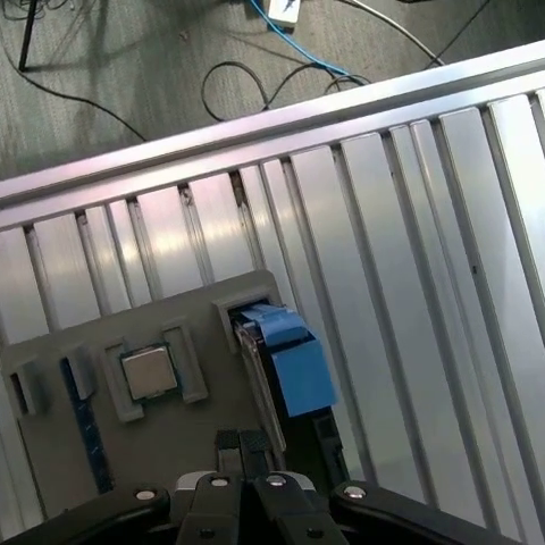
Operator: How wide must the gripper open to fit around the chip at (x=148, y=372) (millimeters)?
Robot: 32 millimeters
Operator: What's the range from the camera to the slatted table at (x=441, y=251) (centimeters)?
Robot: 34.2 centimeters
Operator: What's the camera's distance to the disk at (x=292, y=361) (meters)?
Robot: 0.177 meters
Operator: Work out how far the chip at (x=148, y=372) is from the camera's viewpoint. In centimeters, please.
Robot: 31.4 centimeters
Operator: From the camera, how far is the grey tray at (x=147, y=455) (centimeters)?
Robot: 32.3 centimeters
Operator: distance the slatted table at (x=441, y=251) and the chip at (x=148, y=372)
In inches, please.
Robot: 9.3 inches
